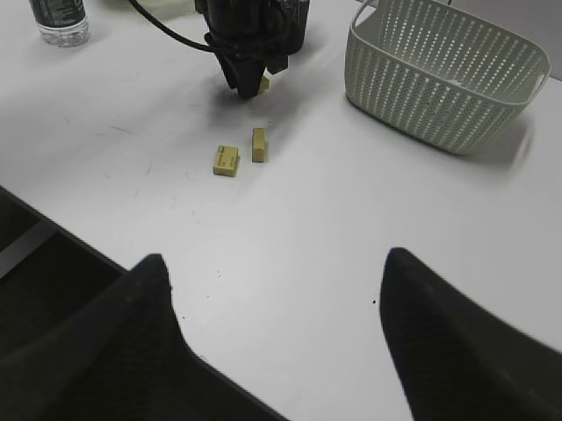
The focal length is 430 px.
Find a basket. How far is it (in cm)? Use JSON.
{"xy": [479, 79], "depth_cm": 53.9}
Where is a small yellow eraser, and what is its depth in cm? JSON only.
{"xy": [226, 153], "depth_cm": 43.5}
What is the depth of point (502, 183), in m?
0.46
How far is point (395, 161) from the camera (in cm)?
46.8
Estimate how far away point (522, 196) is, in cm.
45.5
